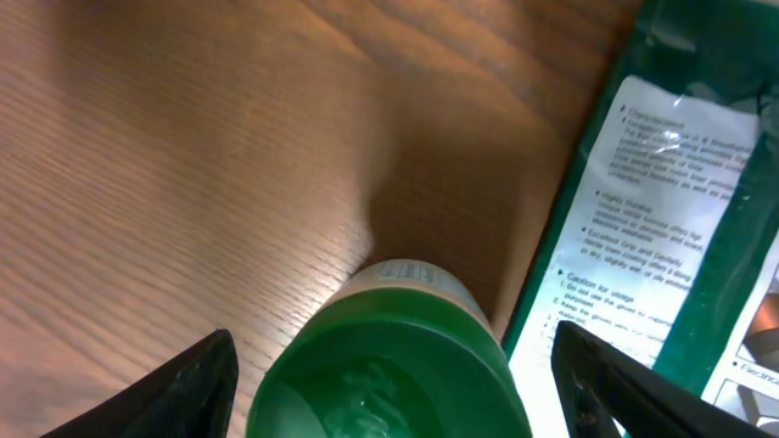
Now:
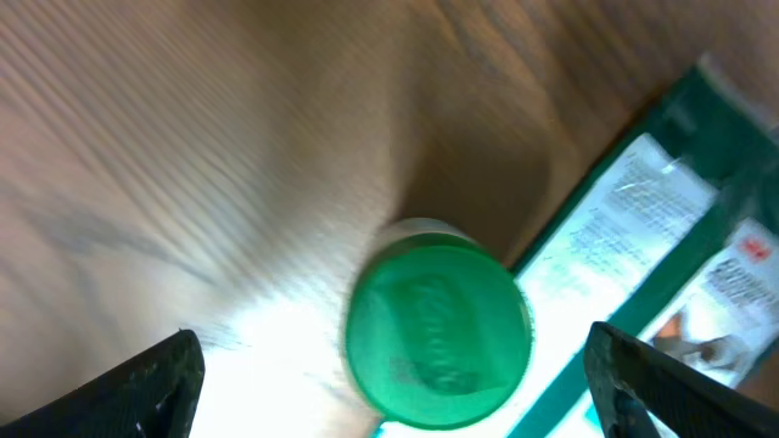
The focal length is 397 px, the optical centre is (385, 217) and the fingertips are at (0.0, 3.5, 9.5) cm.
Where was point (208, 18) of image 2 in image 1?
[92, 126]
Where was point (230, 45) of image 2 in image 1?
[121, 146]
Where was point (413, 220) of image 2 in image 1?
[381, 265]
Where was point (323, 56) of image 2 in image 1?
[218, 122]
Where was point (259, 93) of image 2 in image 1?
[165, 186]
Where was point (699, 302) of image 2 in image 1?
out of view
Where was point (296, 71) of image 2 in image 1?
[195, 148]
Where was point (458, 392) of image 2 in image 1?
out of view
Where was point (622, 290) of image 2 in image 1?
[675, 286]
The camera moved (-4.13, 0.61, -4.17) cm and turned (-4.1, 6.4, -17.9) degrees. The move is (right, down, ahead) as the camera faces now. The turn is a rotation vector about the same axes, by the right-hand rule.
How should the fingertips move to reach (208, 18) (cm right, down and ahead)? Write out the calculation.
Match in image 1: (92, 126)
Lens distortion: small
Without the rotation = (92, 126) rotated by (4.1, -6.4, 17.9) degrees = (62, -19)
Shift in x = 62 − 208 = -146 px
Pixels from centre = 62 − 385 = -323 px
Depth = (focal length × move right − pixels from centre × move ahead) / shift = (397 × (-4.13) − (-323) × (-4.17)) / (-146) = (-1639.61 − 1346.91) / (-146) = -2986.52 / (-146) = 20.5 cm
Right of the camera ≈ -9.3 cm
Down from the camera ≈ -10.4 cm
Offset = (right, down, depth) − fingertips = (-9.3, -10.4, 20.5) − (0.0, 3.5, 9.5) = (-9.3, -13.9, 11.0) cm
Between the fingers? no
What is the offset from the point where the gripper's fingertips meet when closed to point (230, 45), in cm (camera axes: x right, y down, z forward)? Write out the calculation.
Match in image 1: (121, 146)
Lens distortion: small
Without the rotation = (121, 146) rotated by (4.1, -6.4, 17.9) degrees = (89, 15)
Shift in x = 89 − 230 = -141 px
Pixels from centre = 89 − 385 = -296 px
Depth = (focal length × move right − pixels from centre × move ahead) / shift = (397 × (-4.13) − (-296) × (-4.17)) / (-141) = (-1639.61 − 1234.32) / (-141) = -2873.93 / (-141) = 20.4 cm
Right of the camera = (x − centre x) × depth / focal length = (230 − 385) × 20.4 / 397 = -8.0 cm
Down from the camera = (y − centre y) × depth / focal length = (45 − 217) × 20.4 / 397 = -8.8 cm
Offset = (right, down, depth) − fingertips = (-8.0, -8.8, 20.4) − (0.0, 3.5, 9.5) = (-8.0, -12.3, 10.9) cm
Between the fingers? no
